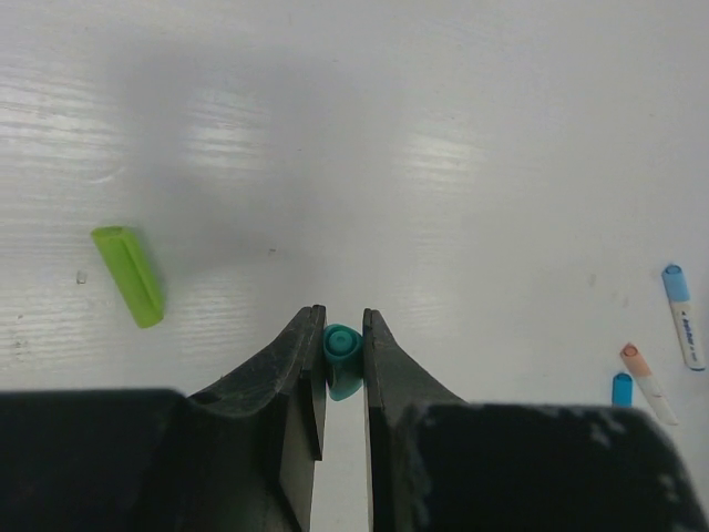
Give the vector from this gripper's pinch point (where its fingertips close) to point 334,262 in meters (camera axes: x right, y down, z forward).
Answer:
(-0.008, -0.020, 0.060)

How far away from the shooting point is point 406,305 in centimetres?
23.4

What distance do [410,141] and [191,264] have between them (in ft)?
0.376

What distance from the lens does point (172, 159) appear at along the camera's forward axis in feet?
0.550

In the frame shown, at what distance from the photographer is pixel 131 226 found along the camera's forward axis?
169mm

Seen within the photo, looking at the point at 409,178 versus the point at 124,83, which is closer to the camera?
the point at 124,83

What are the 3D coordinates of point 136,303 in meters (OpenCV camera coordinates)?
(-0.088, 0.013, 0.171)

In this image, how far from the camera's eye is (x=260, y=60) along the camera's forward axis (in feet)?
0.557

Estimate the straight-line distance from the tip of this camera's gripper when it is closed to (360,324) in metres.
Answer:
0.077

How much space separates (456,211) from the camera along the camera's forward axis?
0.753 ft

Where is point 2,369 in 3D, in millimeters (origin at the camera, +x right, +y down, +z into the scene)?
(-138, 38, 166)

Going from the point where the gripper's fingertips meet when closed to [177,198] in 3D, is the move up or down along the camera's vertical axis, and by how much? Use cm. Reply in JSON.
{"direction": "up", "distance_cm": 4.5}

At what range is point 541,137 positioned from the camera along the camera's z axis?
0.780ft

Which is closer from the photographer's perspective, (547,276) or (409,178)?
(409,178)

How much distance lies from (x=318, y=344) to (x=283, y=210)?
0.094 meters

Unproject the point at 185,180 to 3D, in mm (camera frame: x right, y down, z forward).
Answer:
(-69, -36, 172)

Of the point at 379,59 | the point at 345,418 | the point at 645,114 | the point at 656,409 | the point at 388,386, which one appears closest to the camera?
the point at 388,386

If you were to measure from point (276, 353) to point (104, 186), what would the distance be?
0.110 metres

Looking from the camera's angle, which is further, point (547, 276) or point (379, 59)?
point (547, 276)

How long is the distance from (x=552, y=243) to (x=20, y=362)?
275 mm

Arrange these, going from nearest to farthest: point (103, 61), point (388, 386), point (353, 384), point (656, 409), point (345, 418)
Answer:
point (388, 386) → point (353, 384) → point (103, 61) → point (345, 418) → point (656, 409)

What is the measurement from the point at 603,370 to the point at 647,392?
62 millimetres

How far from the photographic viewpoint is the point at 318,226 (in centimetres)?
20.1

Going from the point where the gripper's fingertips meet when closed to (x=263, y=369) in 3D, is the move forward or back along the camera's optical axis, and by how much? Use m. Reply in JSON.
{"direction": "back", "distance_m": 0.059}

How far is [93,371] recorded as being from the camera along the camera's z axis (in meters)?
0.180

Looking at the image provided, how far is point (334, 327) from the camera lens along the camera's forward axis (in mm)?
126

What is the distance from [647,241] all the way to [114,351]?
334 mm
